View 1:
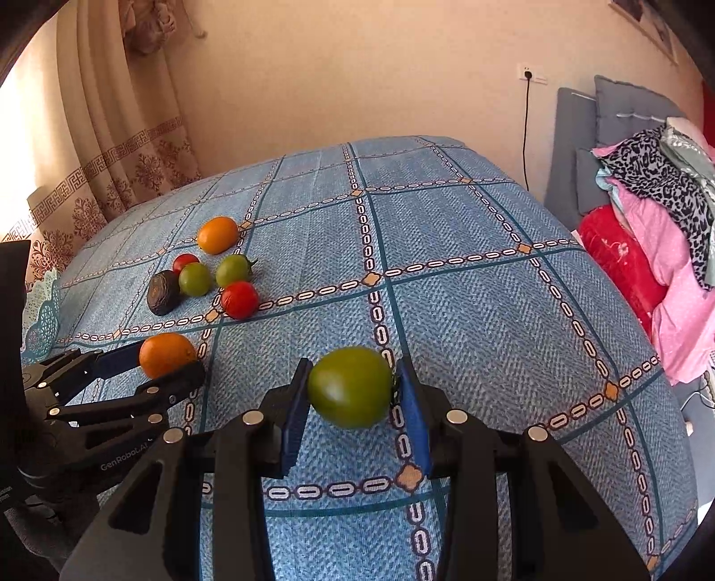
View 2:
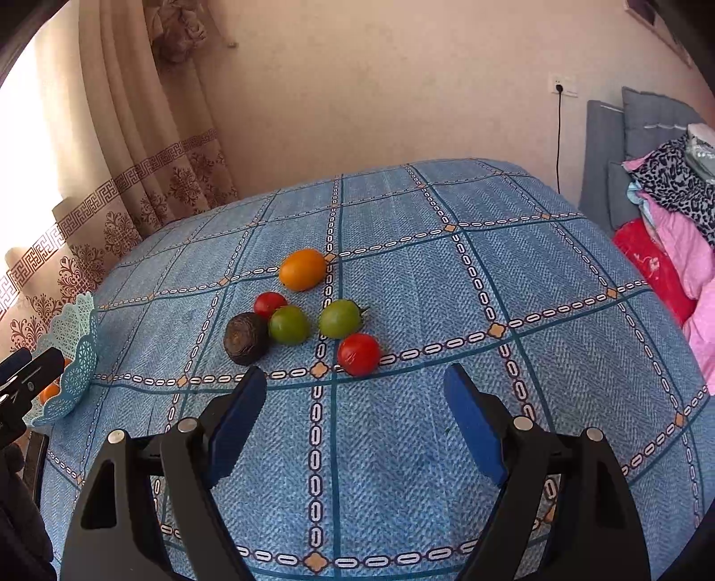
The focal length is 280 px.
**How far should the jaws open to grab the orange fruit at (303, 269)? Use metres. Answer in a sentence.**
I'd estimate 0.045 meters.

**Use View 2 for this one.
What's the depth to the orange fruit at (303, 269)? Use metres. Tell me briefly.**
0.234 meters, roughly.

